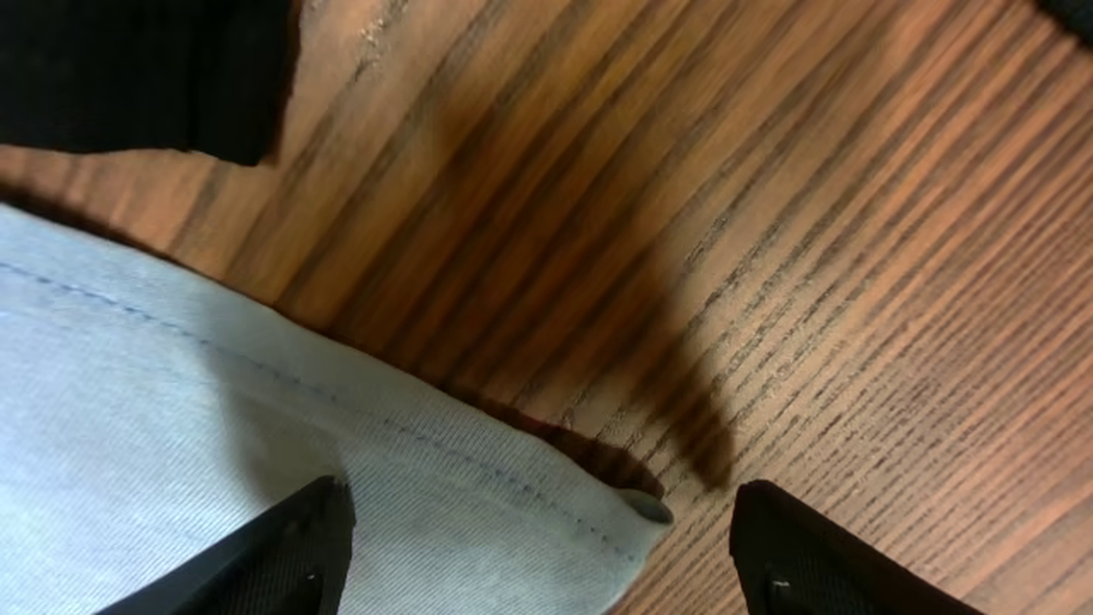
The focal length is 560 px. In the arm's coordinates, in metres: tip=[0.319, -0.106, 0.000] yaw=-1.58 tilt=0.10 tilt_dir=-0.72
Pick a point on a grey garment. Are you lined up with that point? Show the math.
Grey garment: pixel (183, 404)
Spot straight below the gripper: (539, 490)
Gap right in the image ≈ -0.059 m
Gap up in the image ≈ 0.018 m
Image right, in the arm's axes = (cos(yaw), sin(yaw)) = (cos(-1.58), sin(-1.58)) = (-0.009, -1.000)
Image up, in the arm's axes = (-sin(yaw), cos(yaw)) = (1.000, -0.009)
Move = gap right × image right + gap up × image up = -0.059 × (-0.009, -1.000) + 0.018 × (1.000, -0.009) = (0.019, 0.059) m
New position = tip + move = (0.319, -0.106) + (0.019, 0.059) = (0.338, -0.047) m
Distance to move = √(0.019² + 0.059²) = 0.062 m
Lined up (within 0.02 m)? 0.062 ≥ 0.02, so no
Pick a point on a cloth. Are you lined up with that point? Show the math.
Cloth: pixel (134, 74)
Spot straight below the gripper: (539, 490)
Gap right in the image ≈ -0.050 m
Gap up in the image ≈ 0.069 m
Image right, in the arm's axes = (cos(yaw), sin(yaw)) = (cos(-1.58), sin(-1.58)) = (-0.009, -1.000)
Image up, in the arm's axes = (-sin(yaw), cos(yaw)) = (1.000, -0.009)
Move = gap right × image right + gap up × image up = -0.050 × (-0.009, -1.000) + 0.069 × (1.000, -0.009) = (0.069, 0.049) m
New position = tip + move = (0.319, -0.106) + (0.069, 0.049) = (0.388, -0.057) m
Distance to move = √(0.069² + 0.049²) = 0.085 m
Lined up (within 0.02 m)? 0.085 ≥ 0.02, so no
